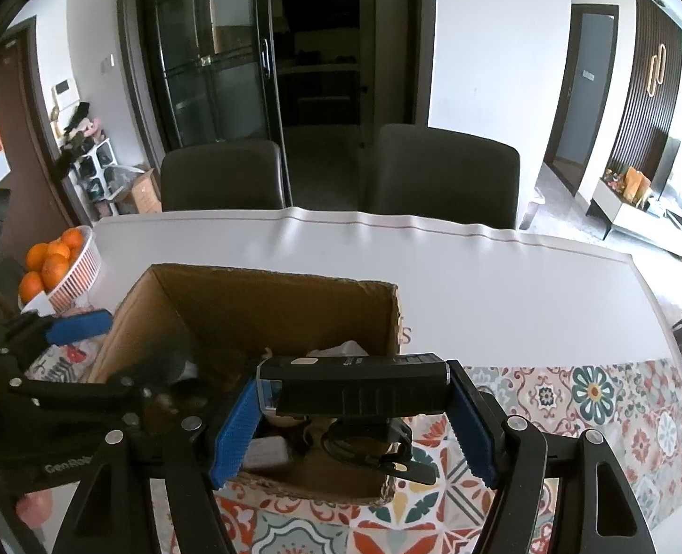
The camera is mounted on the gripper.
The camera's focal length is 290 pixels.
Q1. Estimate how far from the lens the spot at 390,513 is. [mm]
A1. About 208 millimeters.

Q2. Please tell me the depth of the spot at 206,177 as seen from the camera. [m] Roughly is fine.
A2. Looks like 0.60 meters.

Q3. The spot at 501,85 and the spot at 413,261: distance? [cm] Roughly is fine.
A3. About 108 centimeters, straight-line.

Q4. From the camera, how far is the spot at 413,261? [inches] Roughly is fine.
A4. I'd say 18 inches.

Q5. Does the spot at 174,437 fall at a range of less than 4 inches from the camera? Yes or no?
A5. Yes.

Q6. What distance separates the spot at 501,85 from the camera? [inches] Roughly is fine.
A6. Looks like 35 inches.

